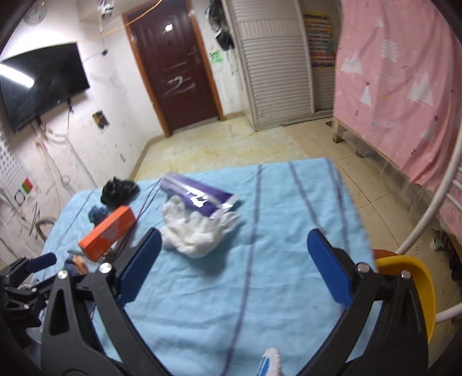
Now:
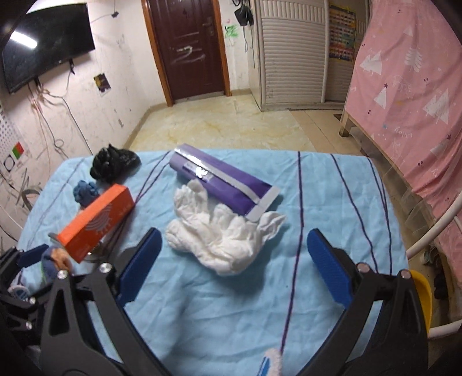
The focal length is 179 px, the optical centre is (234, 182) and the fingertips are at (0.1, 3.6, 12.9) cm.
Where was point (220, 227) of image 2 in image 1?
[192, 226]
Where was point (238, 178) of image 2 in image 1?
[207, 192]
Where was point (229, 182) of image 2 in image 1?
[201, 195]
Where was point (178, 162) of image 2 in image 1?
[165, 186]
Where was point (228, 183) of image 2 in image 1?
[200, 196]
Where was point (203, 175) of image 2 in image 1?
[182, 193]
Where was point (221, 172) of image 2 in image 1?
[194, 189]
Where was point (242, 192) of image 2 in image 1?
[209, 201]
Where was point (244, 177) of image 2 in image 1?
[212, 190]
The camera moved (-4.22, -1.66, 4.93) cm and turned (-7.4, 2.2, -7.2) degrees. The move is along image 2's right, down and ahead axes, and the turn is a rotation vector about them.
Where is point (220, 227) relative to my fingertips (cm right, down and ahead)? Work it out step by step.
Match in image 1: (192, 226)
Lens distortion: small
Without the rotation = (192, 226) rotated by (7.4, -2.2, 7.2) degrees = (182, 197)
Parallax in x = 182 - 220 = -38 px
Pixels from centre = 182 - 234 = -52 px
Depth = (focal length × move right - pixels from centre × move ahead) / parallax = (179 × (-4.22) - (-52) × 4.93) / (-38) = (-755.38 - (-256.36)) / (-38) = -499.02 / (-38) = 13.1 cm
Right of the camera = (x - centre x) × depth / focal length = (220 - 234) × 13.1 / 179 = -1.0 cm
Down from the camera = (y - centre y) × depth / focal length = (227 - 182) × 13.1 / 179 = 3.3 cm
Offset = (right, down, depth) - fingertips = (-1.0, 3.3, 13.1) - (0.1, 3.6, 12.9) = (-1.1, -0.3, 0.2) cm
Would closing now pinch that exact spot? yes
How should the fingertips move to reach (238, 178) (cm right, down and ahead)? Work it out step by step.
Match in image 1: (207, 192)
Lens distortion: small
Without the rotation = (207, 192) rotated by (7.4, -2.2, 7.2) degrees = (200, 165)
Parallax in x = 200 - 238 = -38 px
Pixels from centre = 200 - 234 = -34 px
Depth = (focal length × move right - pixels from centre × move ahead) / parallax = (179 × (-4.22) - (-34) × 4.93) / (-38) = (-755.38 - (-167.62)) / (-38) = -587.76 / (-38) = 15.5 cm
Right of the camera = (x - centre x) × depth / focal length = (238 - 234) × 15.5 / 179 = 0.3 cm
Down from the camera = (y - centre y) × depth / focal length = (178 - 182) × 15.5 / 179 = -0.3 cm
Offset = (right, down, depth) - fingertips = (0.3, -0.3, 15.5) - (0.1, 3.6, 12.9) = (0.2, -3.9, 2.6) cm
Would closing now pinch that exact spot? no
